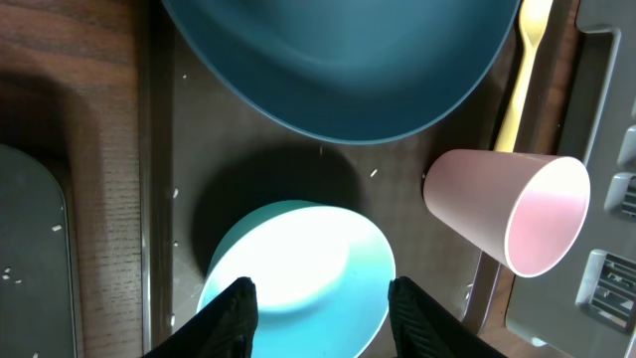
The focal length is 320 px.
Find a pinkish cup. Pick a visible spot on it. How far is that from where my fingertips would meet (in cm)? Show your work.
Where the fingertips would meet: at (317, 293), depth ~ 9.5 cm
Pinkish cup: at (509, 198), depth ~ 17.9 cm
Ahead = object depth - fingertip depth = 17.9 - 9.5 = 8.4 cm
Right of the fingertips ~ 10.6 cm
Down from the fingertips ~ -2.3 cm
Distance = sqrt(ahead**2 + right**2 + down**2) = sqrt(8.4**2 + 10.6**2 + (-2.3)**2) = 13.7 cm
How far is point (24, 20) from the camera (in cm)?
14.0
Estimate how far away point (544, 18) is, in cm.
25.1
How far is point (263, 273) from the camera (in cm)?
21.1
